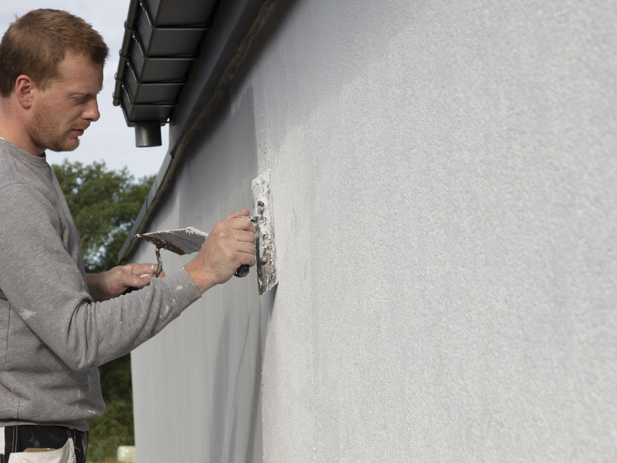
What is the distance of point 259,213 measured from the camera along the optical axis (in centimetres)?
237

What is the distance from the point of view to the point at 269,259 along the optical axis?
7.41 feet

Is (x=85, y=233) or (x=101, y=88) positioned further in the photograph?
(x=85, y=233)

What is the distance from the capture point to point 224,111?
10.3 ft

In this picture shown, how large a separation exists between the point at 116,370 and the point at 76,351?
942 inches

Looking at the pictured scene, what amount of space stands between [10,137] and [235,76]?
974 millimetres

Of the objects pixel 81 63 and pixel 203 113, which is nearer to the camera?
pixel 81 63

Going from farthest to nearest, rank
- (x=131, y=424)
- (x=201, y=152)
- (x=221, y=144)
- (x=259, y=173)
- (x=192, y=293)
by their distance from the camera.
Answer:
(x=131, y=424) > (x=201, y=152) > (x=221, y=144) > (x=259, y=173) > (x=192, y=293)

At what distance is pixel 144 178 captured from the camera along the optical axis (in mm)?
31081

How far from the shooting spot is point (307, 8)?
1844 mm

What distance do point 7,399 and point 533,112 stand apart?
1.71 metres

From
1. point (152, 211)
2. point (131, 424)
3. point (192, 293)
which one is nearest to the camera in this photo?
point (192, 293)

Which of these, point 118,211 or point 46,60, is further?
point 118,211

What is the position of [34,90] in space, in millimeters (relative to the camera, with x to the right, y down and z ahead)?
(-838, -430, 2151)

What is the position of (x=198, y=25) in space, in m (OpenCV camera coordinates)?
(-0.46, -0.87, 2.99)

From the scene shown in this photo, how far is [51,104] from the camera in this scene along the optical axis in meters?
2.18

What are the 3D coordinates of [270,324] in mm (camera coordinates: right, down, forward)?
(-122, 296, 2299)

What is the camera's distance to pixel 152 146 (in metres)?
4.82

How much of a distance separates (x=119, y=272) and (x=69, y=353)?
2.78 ft

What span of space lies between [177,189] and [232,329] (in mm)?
2260

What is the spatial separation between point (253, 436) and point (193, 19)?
65.7 inches

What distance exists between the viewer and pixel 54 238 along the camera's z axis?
194 centimetres

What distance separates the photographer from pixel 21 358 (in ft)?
6.60
